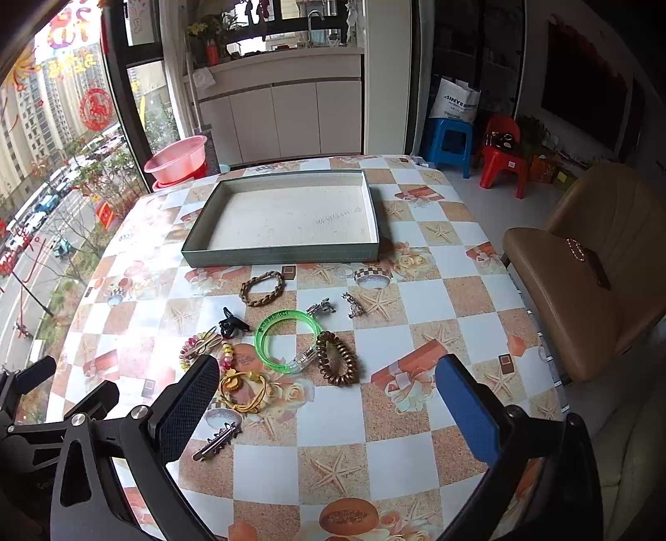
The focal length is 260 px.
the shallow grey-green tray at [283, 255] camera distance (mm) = 344
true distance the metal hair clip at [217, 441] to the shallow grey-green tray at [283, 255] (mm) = 247
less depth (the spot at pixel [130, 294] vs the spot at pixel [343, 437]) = spot at pixel [343, 437]
